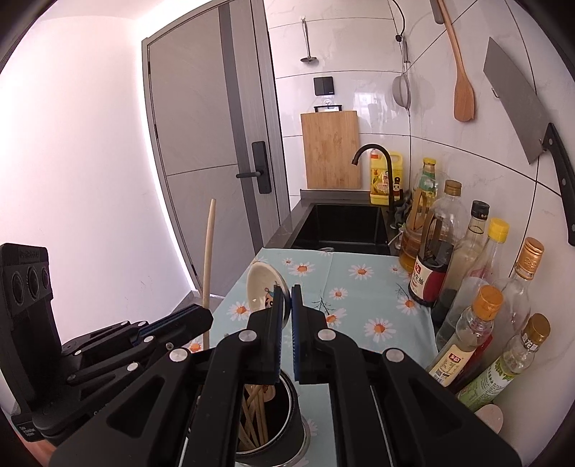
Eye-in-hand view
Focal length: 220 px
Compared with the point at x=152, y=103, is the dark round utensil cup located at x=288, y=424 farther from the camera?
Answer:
no
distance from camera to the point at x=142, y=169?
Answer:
roughly 1.234 m
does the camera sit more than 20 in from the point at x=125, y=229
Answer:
yes
